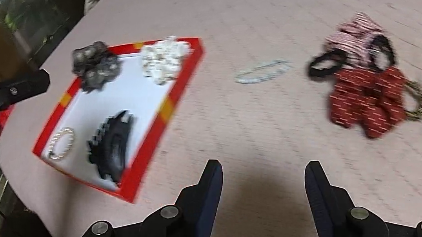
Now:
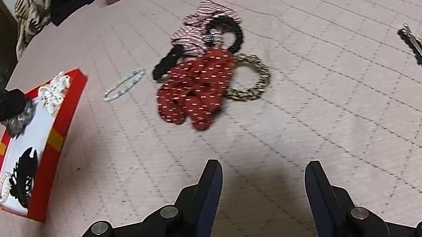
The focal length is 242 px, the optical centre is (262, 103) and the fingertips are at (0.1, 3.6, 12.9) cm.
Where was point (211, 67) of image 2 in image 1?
[392, 85]
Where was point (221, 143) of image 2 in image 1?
[389, 154]
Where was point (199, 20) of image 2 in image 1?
[358, 31]
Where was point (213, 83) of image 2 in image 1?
[397, 99]
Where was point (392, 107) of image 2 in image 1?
out of view
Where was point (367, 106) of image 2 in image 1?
out of view
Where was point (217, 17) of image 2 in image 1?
[378, 35]
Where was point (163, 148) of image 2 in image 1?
[333, 148]
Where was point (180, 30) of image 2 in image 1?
[337, 35]
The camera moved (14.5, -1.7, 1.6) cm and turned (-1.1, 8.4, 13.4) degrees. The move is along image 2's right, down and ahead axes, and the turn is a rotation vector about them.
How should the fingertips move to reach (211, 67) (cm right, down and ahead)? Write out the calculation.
Match in image 1: (392, 85)
Lens distortion: too large to triangulate
Estimated depth ≈ 22.9 cm
Right of the camera ≈ -5.0 cm
Down from the camera ≈ -3.5 cm
From the fingertips = (right, down, depth) - fingertips = (-5.0, -3.5, 22.9) - (0.1, 3.6, 12.9) = (-5.1, -7.1, 10.0) cm
If I closed now, would that point be between the fingertips? no
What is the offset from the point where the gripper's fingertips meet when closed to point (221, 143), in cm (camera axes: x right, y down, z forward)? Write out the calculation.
Match in image 1: (389, 154)
Lens distortion: too large to triangulate
Estimated depth ≈ 21.9 cm
Right of the camera ≈ -3.9 cm
Down from the camera ≈ 3.7 cm
From the fingertips = (right, down, depth) - fingertips = (-3.9, 3.7, 21.9) - (0.1, 3.6, 12.9) = (-4.0, 0.1, 9.0) cm
If I closed now, would that point be between the fingertips? no
